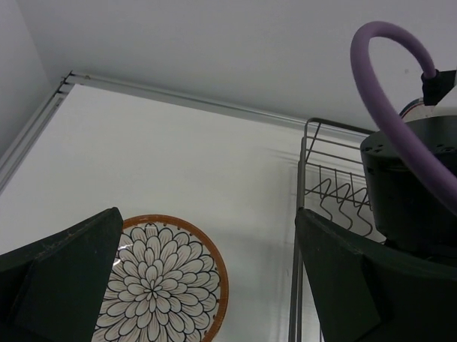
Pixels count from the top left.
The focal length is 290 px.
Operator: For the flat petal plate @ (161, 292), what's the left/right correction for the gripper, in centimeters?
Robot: Left by 7.3 centimeters.
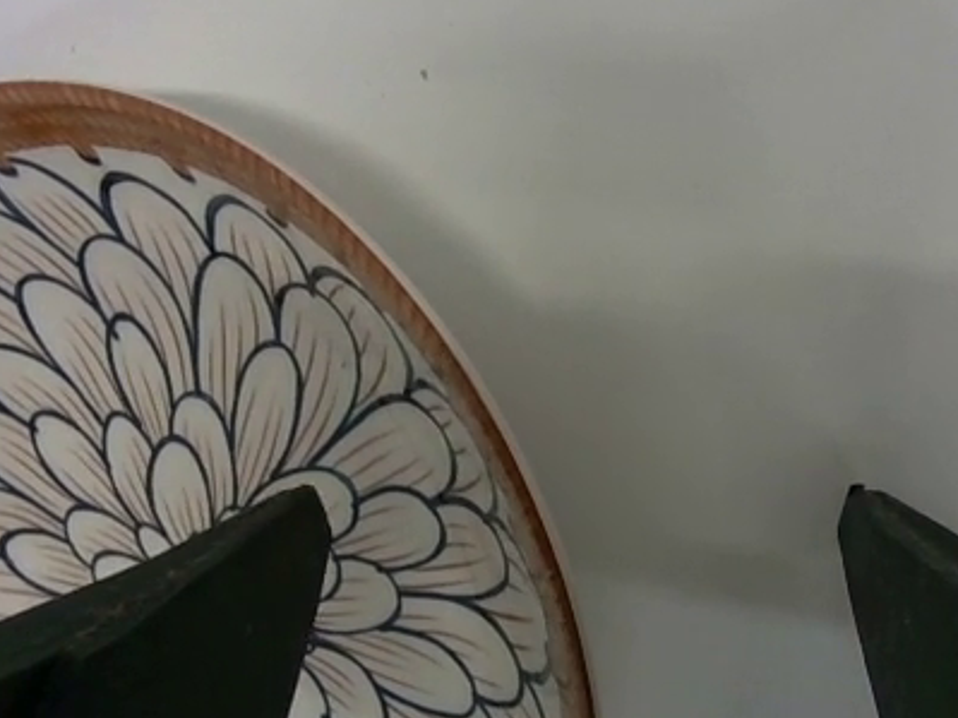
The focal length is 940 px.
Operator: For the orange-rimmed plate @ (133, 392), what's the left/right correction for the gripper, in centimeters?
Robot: Left by 9.3 centimeters.
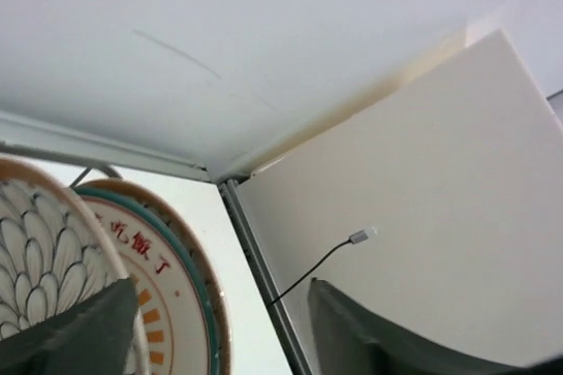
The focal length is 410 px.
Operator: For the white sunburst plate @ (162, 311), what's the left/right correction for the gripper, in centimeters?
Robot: Left by 3.8 centimeters.
